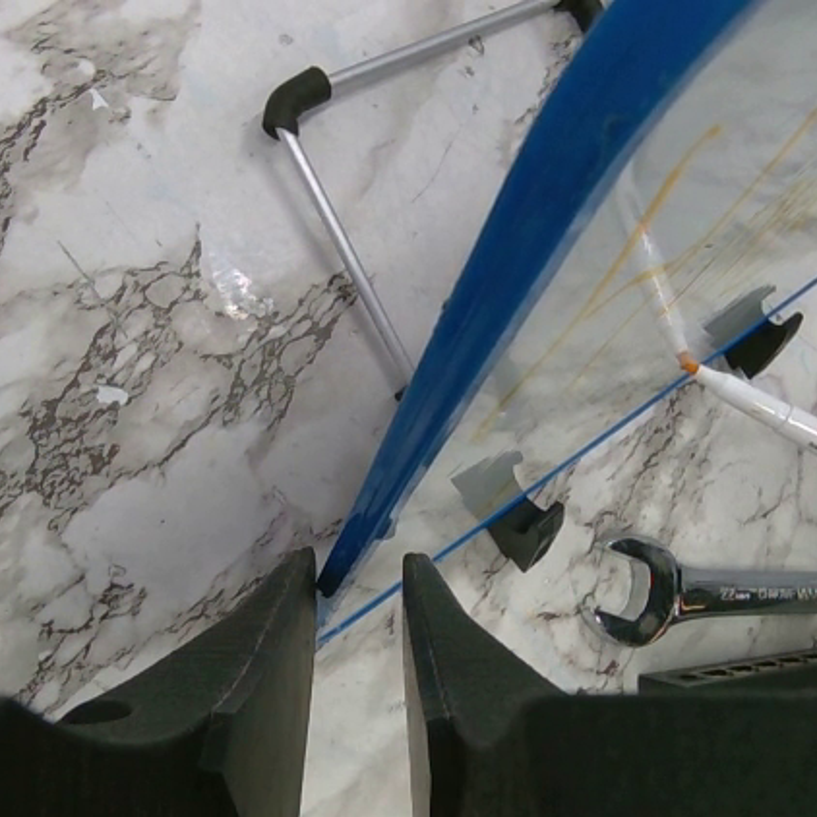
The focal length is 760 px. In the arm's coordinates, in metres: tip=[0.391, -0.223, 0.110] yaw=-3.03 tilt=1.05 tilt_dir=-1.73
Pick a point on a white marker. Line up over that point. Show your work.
White marker: pixel (794, 424)
Going straight down, the gripper lands at: (247, 567)
Gap right in the image ≈ 0.145 m
Gap up in the image ≈ 0.042 m
Image right, in the arm's axes = (cos(yaw), sin(yaw)) = (cos(-3.03), sin(-3.03)) = (-0.994, -0.111)
Image up, in the arm's axes = (-sin(yaw), cos(yaw)) = (0.111, -0.994)
Move = gap right × image right + gap up × image up = 0.145 × (-0.994, -0.111) + 0.042 × (0.111, -0.994) = (-0.139, -0.058) m
Target = tip + move = (0.391, -0.223) + (-0.139, -0.058) = (0.252, -0.281) m
Distance to move = √((-0.139)² + (-0.058)²) = 0.151 m
Lined up before the move (within 0.02 m)? 0.151 ≥ 0.02, so no
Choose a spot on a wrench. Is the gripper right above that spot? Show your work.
Wrench: pixel (672, 595)
Going straight down, the gripper lands at: (247, 567)
Gap right in the image ≈ 0.163 m
Gap up in the image ≈ -0.011 m
Image right, in the arm's axes = (cos(yaw), sin(yaw)) = (cos(-3.03), sin(-3.03)) = (-0.994, -0.111)
Image up, in the arm's axes = (-sin(yaw), cos(yaw)) = (0.111, -0.994)
Move = gap right × image right + gap up × image up = 0.163 × (-0.994, -0.111) + (-0.011) × (0.111, -0.994) = (-0.163, -0.007) m
Target = tip + move = (0.391, -0.223) + (-0.163, -0.007) = (0.228, -0.230) m
Distance to move = √((-0.163)² + (-0.007)²) = 0.163 m
Lined up (within 0.02 m)? 0.163 ≥ 0.02, so no
